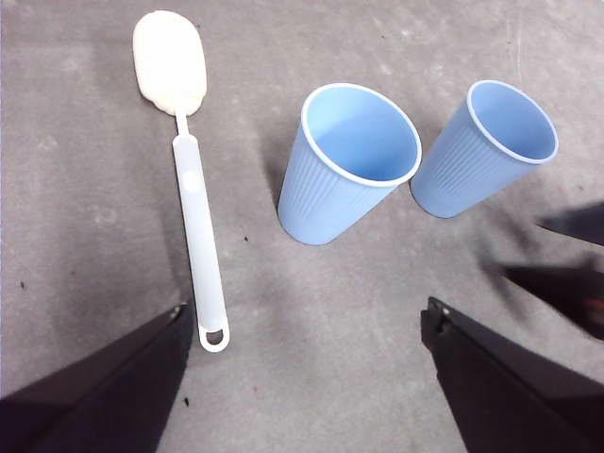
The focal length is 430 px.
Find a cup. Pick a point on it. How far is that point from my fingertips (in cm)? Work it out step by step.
Where the fingertips would meet: pixel (309, 313), depth ≈ 13.3 cm
Cup: pixel (357, 146), depth ≈ 32.5 cm
Forward = object depth − fingertip depth = 32.5 − 13.3 = 19.2 cm
Right of the fingertips ≈ 3.6 cm
Down from the fingertips ≈ -8.8 cm
Distance = √(forward² + right² + down²) = √(19.2² + 3.6² + (-8.8)²) = 21.4 cm
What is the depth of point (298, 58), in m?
0.456
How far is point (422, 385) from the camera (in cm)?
31.9
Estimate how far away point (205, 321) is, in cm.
28.2
